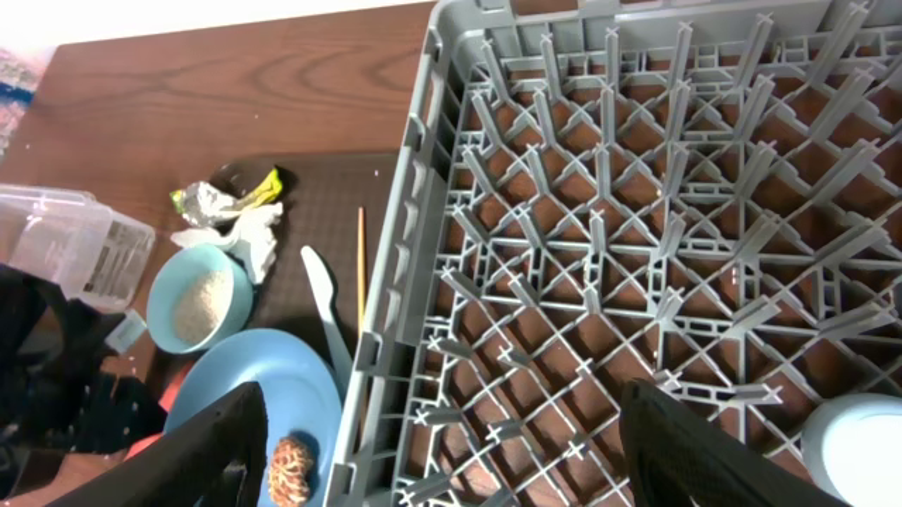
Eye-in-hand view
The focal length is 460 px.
Laterally, the grey rack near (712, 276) lies away from the gripper tips by 20.7 cm right.
With respect to the gripper tips, the lateral displacement of the blue plate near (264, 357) is 18.6 cm left.
Measured along the approach axis, the fingertips are short of the blue plate by 30.0 cm.
The camera is separated from the grey rack by 35.7 cm.
